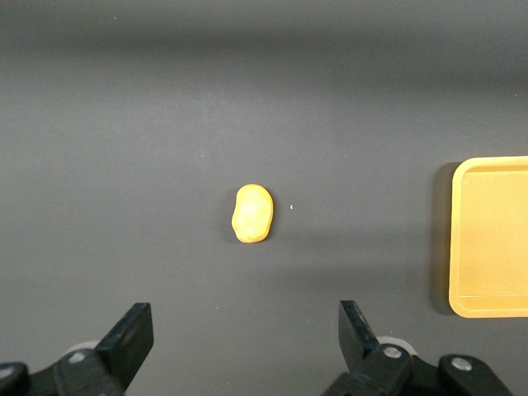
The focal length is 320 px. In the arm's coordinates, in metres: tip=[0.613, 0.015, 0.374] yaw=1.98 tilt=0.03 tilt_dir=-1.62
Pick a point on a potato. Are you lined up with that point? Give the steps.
Potato: pixel (252, 214)
Going straight down, the gripper lands at: (266, 225)
Error right in the image ≈ -0.020 m
Error up in the image ≈ 0.019 m
Image right, in the arm's axes = (cos(yaw), sin(yaw)) = (cos(1.98), sin(1.98)) = (-0.398, 0.917)
Image up, in the arm's axes = (-sin(yaw), cos(yaw)) = (-0.917, -0.398)
Move = error right * image right + error up * image up = -0.020 * (-0.398, 0.917) + 0.019 * (-0.917, -0.398) = (-0.009, -0.026) m
Target = tip + move = (0.613, 0.015) + (-0.009, -0.026) = (0.604, -0.011) m
Distance to move = sqrt((-0.009)^2 + (-0.026)^2) = 0.028 m
Lined up (within 0.02 m)? 0.028 >= 0.02, so no
